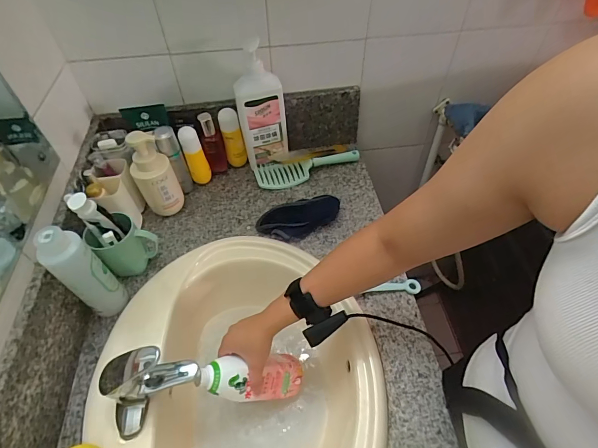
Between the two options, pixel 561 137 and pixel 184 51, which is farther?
pixel 184 51

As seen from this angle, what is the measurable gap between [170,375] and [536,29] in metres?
0.98

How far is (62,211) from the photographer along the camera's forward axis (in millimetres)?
609

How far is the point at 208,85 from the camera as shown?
2.516 ft

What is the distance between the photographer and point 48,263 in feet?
1.70

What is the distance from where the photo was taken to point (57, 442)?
1.760ft

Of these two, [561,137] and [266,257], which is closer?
[561,137]

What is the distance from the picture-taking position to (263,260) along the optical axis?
0.72 meters

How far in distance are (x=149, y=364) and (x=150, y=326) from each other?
0.15m

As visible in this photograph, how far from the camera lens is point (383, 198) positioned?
1064 mm

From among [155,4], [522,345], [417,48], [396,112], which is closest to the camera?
[522,345]

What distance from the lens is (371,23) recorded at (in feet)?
2.38

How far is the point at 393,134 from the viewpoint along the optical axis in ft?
3.02

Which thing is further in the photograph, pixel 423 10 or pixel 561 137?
pixel 423 10

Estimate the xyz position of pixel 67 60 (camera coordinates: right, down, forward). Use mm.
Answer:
(-442, -312, 685)

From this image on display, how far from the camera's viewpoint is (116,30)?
2.223 ft

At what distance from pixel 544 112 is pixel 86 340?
71.8 centimetres

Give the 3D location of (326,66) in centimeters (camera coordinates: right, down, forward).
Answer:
(6.0, -34.2, 77.6)

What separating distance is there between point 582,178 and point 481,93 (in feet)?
2.51

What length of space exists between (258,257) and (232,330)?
171mm

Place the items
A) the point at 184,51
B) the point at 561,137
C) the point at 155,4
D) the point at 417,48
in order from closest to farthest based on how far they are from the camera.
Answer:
the point at 561,137
the point at 155,4
the point at 184,51
the point at 417,48

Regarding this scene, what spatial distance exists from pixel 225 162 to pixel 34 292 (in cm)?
45.7

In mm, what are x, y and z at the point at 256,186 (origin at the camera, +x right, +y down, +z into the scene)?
(-100, -87, 841)
